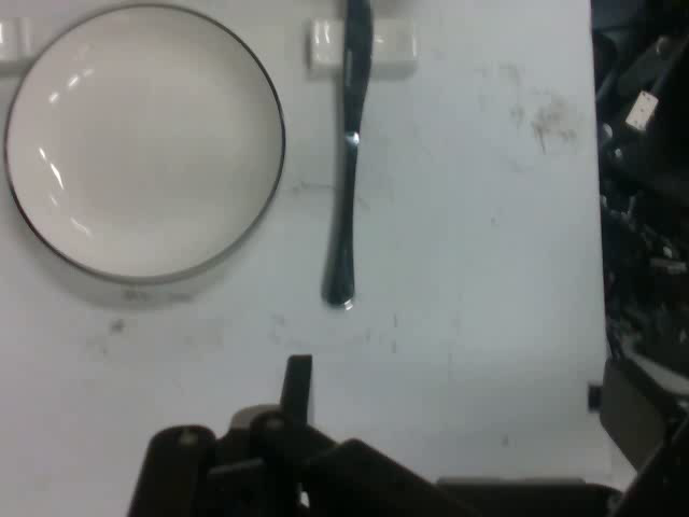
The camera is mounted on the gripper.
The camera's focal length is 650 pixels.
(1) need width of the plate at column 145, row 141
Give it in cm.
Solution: 18.3
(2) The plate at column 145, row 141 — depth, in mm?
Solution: 445
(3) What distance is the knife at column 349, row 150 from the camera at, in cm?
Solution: 44.7
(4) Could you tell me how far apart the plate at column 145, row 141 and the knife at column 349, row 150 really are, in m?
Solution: 0.138
